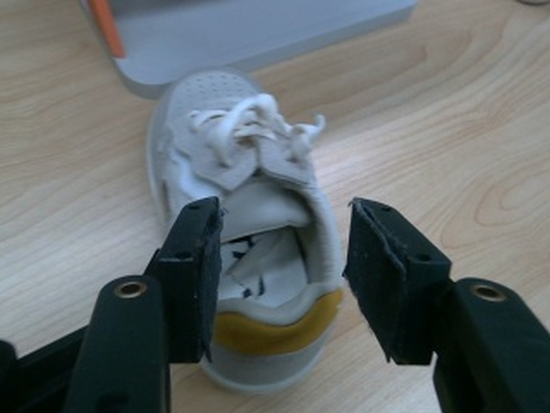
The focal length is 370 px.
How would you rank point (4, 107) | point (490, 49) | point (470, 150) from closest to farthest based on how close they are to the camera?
point (4, 107)
point (470, 150)
point (490, 49)

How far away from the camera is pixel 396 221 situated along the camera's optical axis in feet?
0.299

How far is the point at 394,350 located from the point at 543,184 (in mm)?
223

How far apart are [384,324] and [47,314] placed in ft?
0.486

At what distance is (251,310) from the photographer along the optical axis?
0.370 feet

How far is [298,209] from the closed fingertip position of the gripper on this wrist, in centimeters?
1.7

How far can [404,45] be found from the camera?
0.288 m

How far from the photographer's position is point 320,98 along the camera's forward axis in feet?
0.814

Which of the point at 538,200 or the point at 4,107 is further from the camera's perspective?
the point at 538,200

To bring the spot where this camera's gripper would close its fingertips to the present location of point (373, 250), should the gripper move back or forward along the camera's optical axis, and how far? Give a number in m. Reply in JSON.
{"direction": "back", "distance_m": 0.025}

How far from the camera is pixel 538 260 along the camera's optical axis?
218 mm

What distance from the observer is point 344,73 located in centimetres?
26.3

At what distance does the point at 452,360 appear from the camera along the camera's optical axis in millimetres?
70

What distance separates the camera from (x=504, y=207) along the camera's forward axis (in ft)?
0.760

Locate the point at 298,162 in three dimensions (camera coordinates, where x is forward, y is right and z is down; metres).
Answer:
(0.120, 0.007, -0.014)

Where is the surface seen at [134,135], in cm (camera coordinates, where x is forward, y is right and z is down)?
(21.0, -8.1, -4.1)

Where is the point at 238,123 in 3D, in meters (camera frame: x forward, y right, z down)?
(0.125, -0.013, -0.028)

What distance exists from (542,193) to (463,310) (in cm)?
22.2

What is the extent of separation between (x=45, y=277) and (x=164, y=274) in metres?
0.128

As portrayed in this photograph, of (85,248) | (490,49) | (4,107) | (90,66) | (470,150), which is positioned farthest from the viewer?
(490,49)

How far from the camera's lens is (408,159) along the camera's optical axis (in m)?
0.236

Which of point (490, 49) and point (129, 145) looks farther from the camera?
point (490, 49)

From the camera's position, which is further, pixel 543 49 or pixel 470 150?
pixel 543 49

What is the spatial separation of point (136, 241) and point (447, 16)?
304 millimetres

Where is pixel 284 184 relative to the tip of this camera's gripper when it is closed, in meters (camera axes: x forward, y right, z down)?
(0.013, 0.001, -0.015)

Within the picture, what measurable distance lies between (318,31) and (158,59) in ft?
0.374

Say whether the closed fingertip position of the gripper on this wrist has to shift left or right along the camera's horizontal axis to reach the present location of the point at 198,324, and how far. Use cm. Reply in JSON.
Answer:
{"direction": "left", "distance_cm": 1.7}
